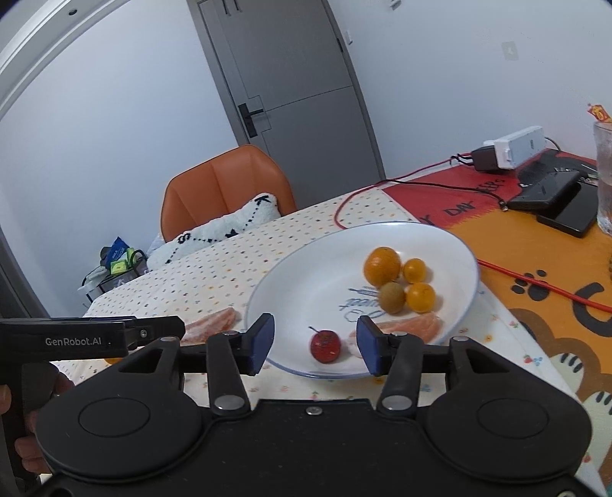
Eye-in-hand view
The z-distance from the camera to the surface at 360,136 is 182.0 cm.
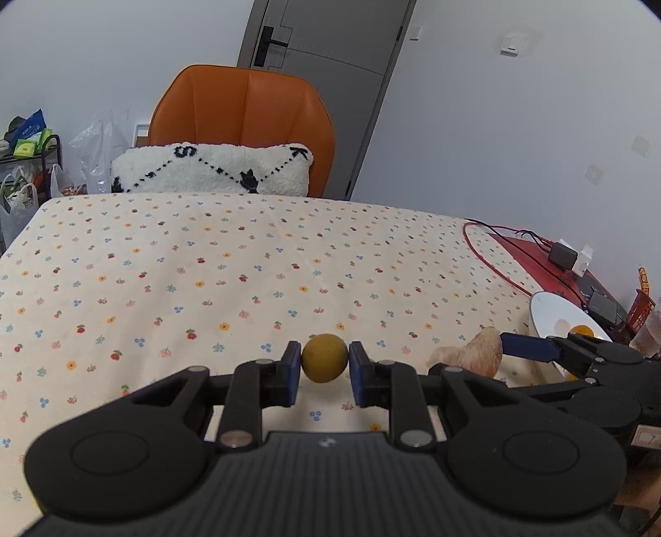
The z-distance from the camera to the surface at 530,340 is 20.4 cm.
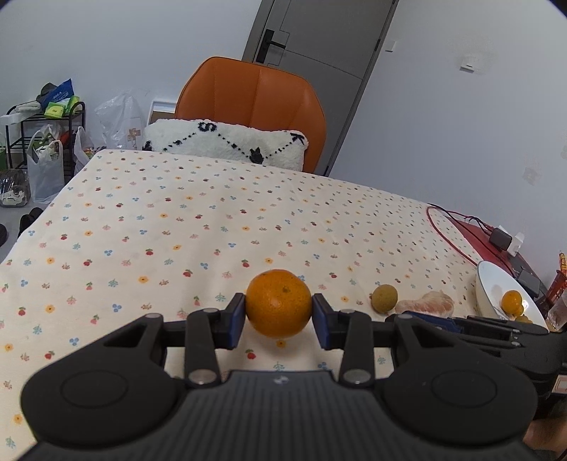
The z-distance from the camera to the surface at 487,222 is 81.1 cm.
